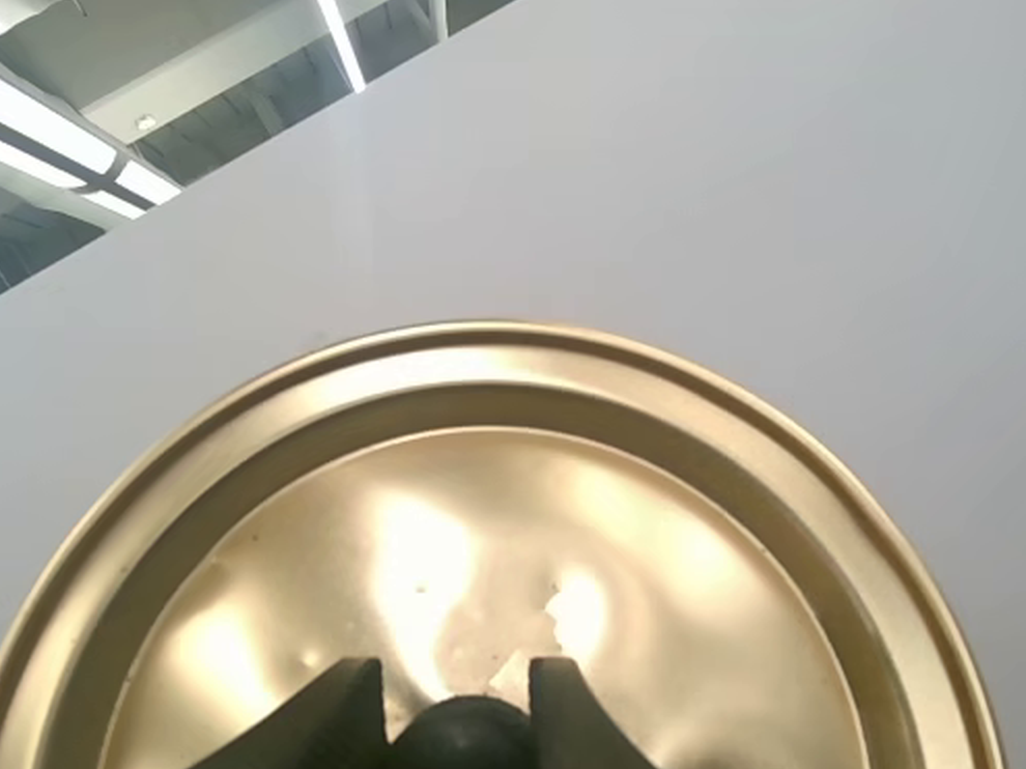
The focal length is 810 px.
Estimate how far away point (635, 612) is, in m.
0.144
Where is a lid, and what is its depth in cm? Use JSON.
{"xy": [457, 502], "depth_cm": 15.1}
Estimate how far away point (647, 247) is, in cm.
23.8
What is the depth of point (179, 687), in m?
0.146
